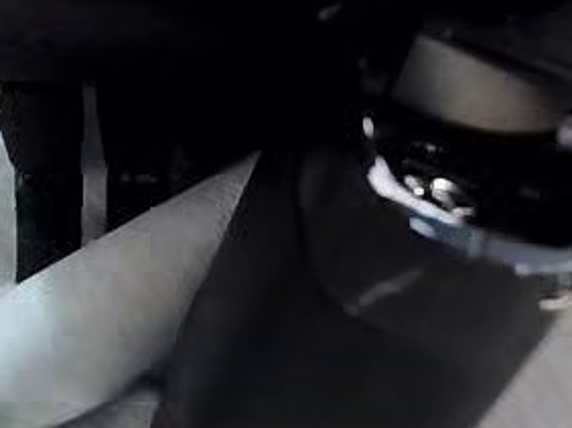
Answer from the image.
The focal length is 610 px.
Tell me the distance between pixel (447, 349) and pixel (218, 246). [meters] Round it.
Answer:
0.03
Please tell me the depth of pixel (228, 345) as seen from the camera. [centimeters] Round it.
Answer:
8
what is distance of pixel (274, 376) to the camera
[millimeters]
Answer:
73
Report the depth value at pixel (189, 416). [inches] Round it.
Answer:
3
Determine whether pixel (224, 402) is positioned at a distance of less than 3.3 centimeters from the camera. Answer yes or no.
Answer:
No.
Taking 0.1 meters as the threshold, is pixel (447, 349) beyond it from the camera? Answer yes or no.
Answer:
No.
